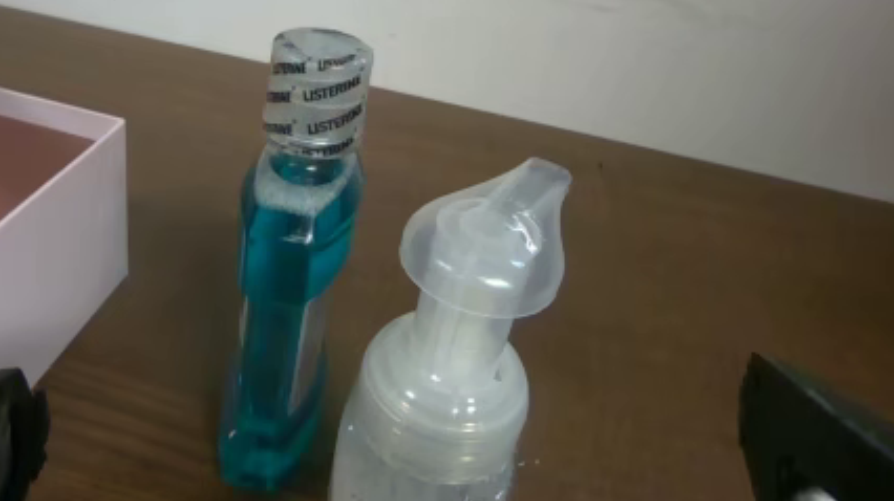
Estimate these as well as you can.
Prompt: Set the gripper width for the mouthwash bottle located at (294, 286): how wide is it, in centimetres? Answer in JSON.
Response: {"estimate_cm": 3}

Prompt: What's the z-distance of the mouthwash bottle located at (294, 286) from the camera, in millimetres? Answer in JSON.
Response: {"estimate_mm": 211}

